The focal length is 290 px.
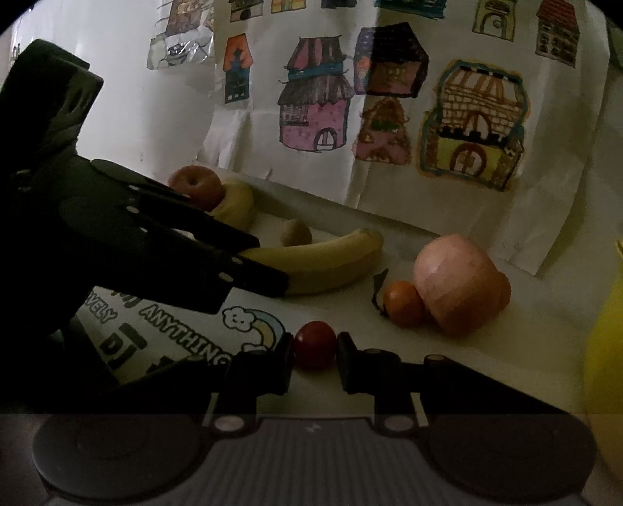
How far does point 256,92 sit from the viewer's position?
0.822ft

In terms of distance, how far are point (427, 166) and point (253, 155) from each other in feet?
0.576

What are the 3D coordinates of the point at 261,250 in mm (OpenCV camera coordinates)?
(-38, -15, 209)

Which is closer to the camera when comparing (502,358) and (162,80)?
(502,358)

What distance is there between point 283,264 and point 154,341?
107 millimetres

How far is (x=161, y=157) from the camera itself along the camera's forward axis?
1.246 feet

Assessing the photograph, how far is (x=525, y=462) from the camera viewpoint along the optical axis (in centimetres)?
3.2

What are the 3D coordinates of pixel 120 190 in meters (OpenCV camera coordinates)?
(-0.107, -0.045, 0.129)

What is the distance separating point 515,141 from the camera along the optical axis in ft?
0.526

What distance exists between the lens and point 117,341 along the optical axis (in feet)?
0.533

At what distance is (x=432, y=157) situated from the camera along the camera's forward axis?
200mm

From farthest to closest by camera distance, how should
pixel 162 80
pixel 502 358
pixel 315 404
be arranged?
pixel 162 80
pixel 502 358
pixel 315 404

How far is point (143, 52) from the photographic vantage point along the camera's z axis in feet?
0.937

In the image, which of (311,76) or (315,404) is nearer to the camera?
(315,404)

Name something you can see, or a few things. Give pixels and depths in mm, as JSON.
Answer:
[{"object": "small dark red fruit", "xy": [314, 345], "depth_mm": 148}, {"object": "printed mat", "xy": [187, 343], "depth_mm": 171}, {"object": "white table", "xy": [467, 350], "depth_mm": 173}]

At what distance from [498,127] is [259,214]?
250mm

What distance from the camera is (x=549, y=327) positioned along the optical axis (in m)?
0.184

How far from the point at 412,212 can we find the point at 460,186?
0.049 meters
